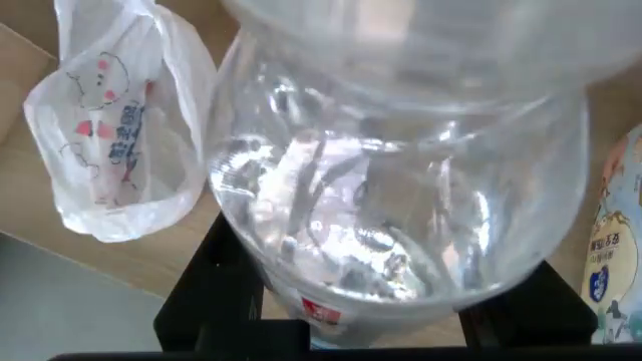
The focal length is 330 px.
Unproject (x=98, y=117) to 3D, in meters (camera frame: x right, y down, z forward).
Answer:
(-0.347, -0.098, 0.509)

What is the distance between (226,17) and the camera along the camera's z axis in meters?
0.585

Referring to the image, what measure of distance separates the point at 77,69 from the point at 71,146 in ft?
0.389

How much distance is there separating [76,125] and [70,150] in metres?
0.051

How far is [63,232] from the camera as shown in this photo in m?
0.501

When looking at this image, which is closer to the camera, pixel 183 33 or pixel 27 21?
pixel 183 33

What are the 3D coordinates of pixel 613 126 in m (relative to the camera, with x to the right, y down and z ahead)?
(0.314, -0.058, 0.349)

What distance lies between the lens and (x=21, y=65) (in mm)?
621

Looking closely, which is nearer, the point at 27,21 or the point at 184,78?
the point at 184,78

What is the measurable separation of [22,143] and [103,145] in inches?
10.10

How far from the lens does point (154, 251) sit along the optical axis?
444 mm

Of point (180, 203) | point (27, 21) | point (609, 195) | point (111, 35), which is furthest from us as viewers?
point (27, 21)

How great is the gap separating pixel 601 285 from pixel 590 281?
0.022m

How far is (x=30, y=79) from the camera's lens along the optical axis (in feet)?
2.081

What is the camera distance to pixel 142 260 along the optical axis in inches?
17.50

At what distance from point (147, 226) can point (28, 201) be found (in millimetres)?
361

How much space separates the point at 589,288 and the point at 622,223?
0.064 m

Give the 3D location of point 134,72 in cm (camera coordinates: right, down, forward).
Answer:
(-30.0, -17.5, 52.6)

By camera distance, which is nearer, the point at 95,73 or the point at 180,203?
the point at 180,203

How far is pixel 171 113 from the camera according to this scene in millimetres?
514

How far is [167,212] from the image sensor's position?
1.164 ft

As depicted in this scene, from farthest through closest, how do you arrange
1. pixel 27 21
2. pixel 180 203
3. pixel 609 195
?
pixel 27 21, pixel 180 203, pixel 609 195

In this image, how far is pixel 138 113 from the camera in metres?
0.538
